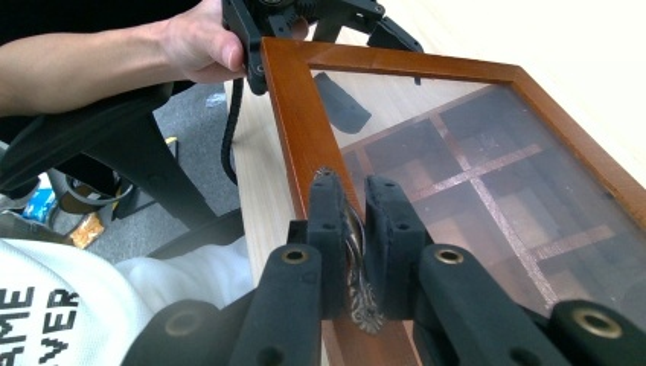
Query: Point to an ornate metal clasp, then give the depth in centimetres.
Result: [366, 311], 9.1 cm
